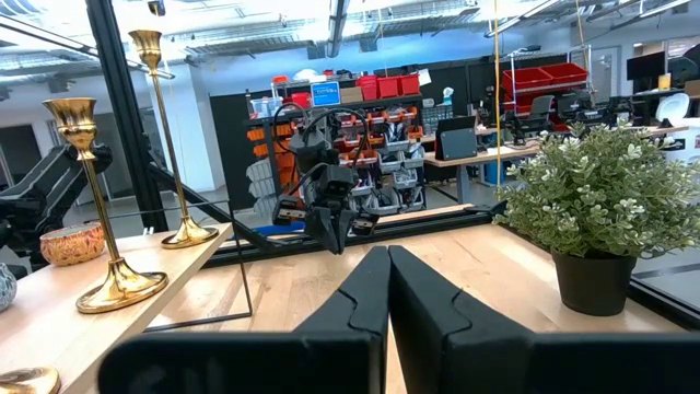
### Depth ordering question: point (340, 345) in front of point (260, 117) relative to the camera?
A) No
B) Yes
B)

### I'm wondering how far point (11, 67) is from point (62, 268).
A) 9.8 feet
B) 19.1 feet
B)

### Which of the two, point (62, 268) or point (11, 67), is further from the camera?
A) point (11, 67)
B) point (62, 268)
A)

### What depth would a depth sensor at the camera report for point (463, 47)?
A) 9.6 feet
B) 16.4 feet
B)

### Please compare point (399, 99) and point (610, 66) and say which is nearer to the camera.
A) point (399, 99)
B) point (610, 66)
A)

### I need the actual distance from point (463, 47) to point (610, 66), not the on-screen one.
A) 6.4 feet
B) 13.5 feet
A)

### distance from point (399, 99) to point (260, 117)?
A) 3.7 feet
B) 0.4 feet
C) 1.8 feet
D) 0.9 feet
A)

